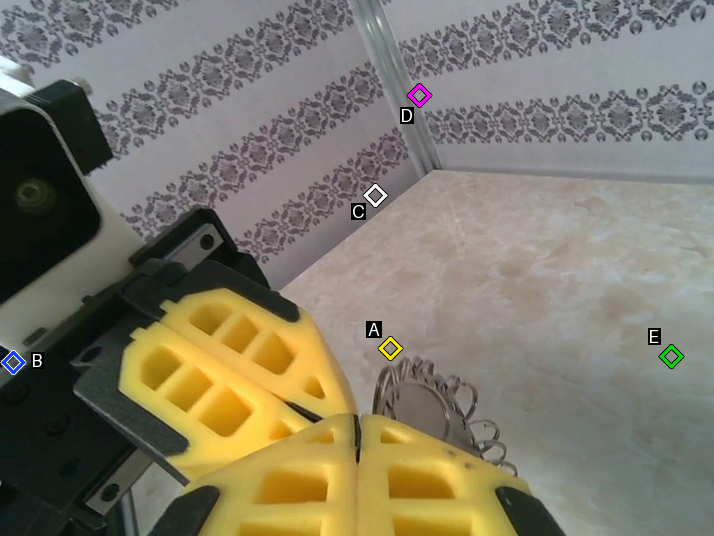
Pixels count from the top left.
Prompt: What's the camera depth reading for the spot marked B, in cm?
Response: 11.9

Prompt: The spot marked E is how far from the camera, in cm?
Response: 35.7

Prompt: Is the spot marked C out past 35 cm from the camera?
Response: yes

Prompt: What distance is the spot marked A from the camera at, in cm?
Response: 51.7

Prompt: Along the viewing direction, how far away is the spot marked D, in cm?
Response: 83.7

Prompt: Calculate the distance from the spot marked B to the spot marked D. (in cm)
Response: 83.2

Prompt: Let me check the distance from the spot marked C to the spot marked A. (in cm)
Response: 44.2

